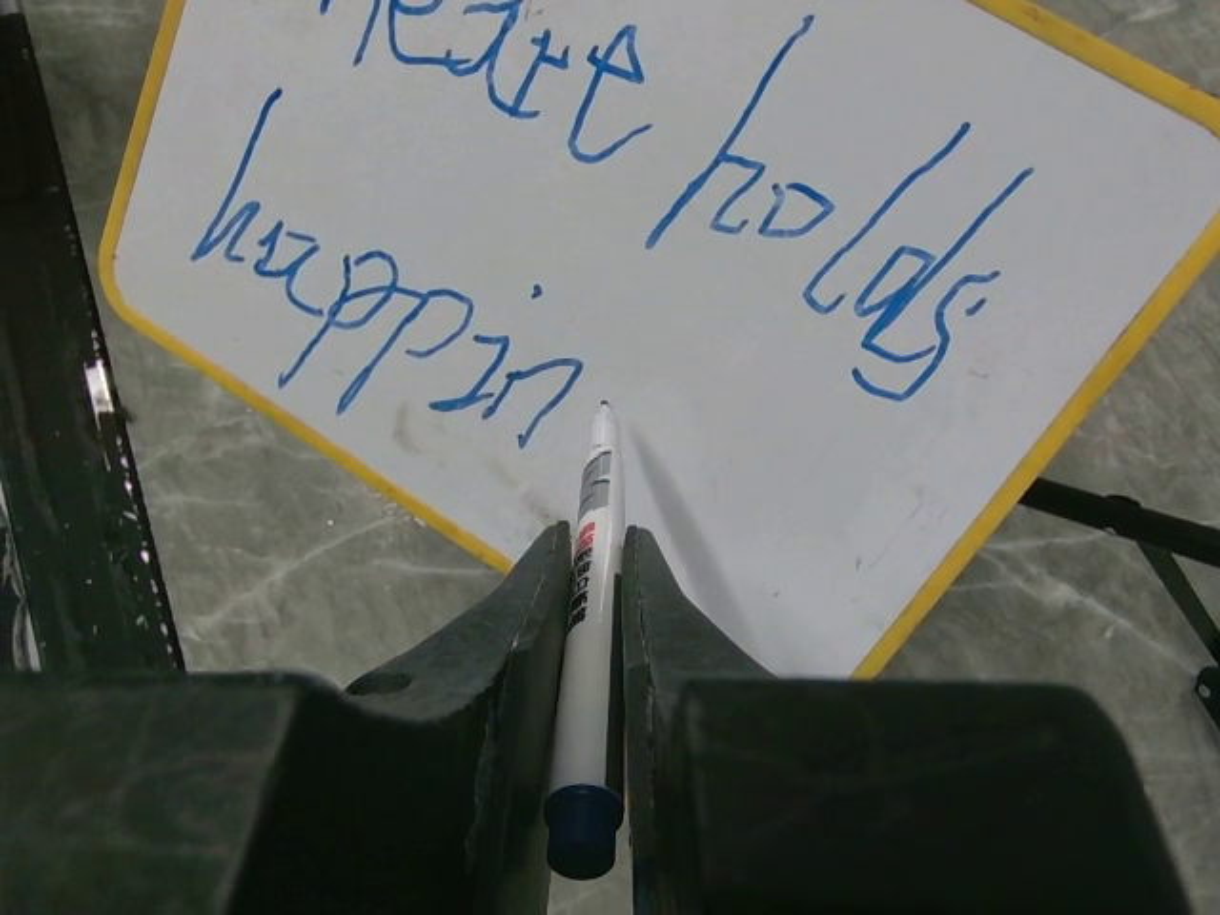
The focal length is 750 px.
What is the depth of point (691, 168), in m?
0.213
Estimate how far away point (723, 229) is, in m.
0.214
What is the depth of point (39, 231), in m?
0.409
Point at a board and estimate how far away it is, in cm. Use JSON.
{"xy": [849, 248], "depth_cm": 20.8}
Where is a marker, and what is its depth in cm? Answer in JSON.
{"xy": [582, 811], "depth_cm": 8.6}
